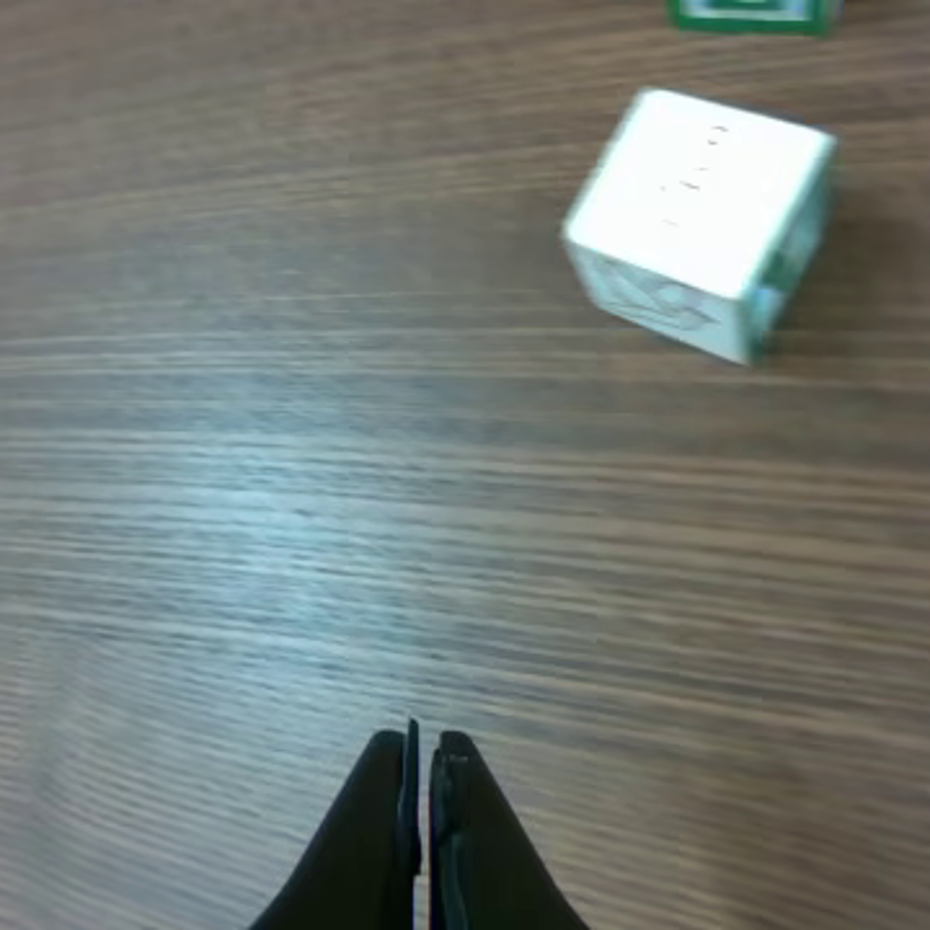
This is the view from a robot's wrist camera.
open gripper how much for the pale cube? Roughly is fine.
4 centimetres.
